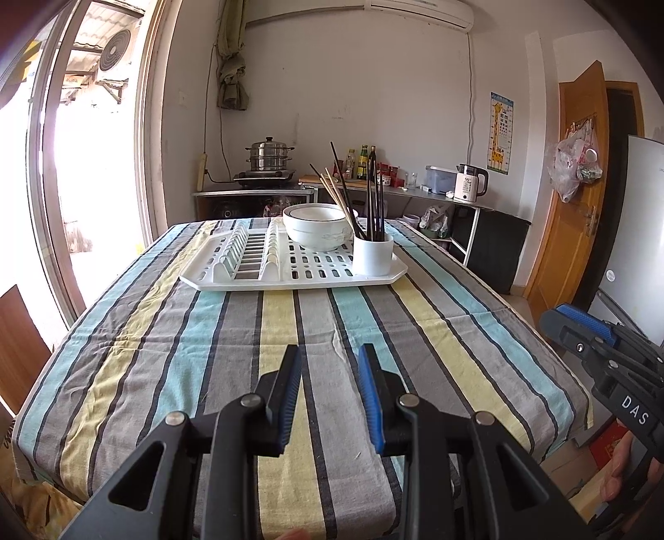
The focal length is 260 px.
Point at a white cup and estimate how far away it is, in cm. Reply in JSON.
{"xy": [372, 257], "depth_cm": 40.3}
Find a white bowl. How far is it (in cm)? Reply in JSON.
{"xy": [316, 225], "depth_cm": 44.9}
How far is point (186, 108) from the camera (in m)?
0.997
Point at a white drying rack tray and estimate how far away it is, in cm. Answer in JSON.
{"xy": [240, 259], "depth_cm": 45.6}
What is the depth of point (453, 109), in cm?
138.3
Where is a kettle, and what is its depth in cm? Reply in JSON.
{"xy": [467, 188], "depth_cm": 126.9}
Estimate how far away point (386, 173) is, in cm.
160.2
